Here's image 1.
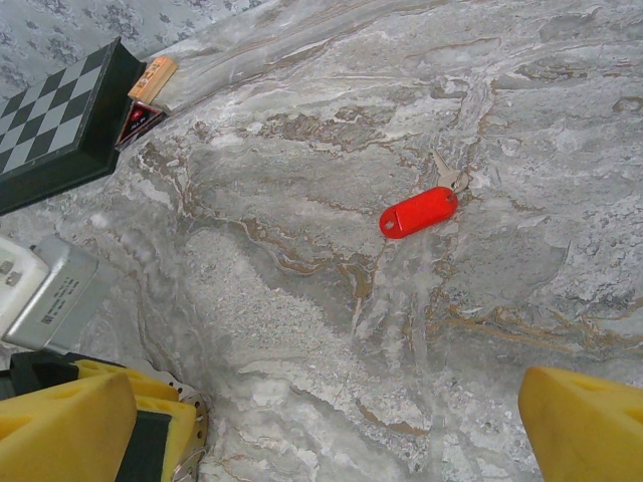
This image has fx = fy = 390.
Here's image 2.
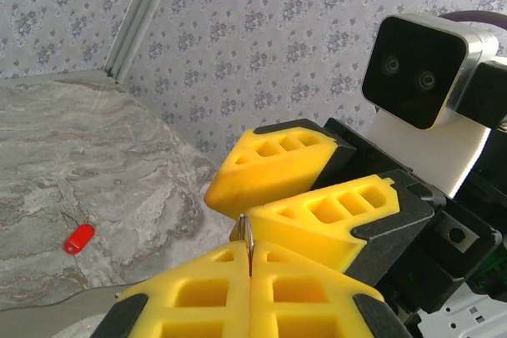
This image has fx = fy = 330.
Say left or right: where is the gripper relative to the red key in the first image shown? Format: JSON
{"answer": "left"}
